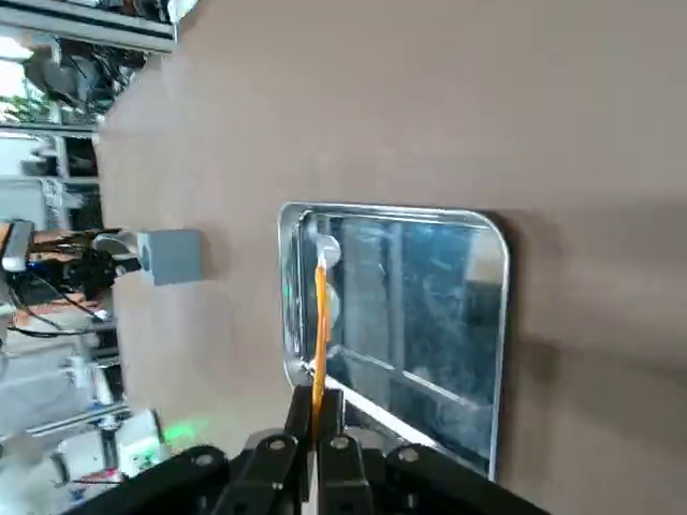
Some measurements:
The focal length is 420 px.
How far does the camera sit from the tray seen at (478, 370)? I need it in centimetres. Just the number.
27.7
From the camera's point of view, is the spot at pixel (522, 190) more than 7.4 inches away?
yes
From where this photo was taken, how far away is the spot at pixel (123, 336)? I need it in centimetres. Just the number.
160.6
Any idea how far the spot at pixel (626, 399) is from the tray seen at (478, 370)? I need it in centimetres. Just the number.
8.7
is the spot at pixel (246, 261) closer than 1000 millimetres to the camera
yes
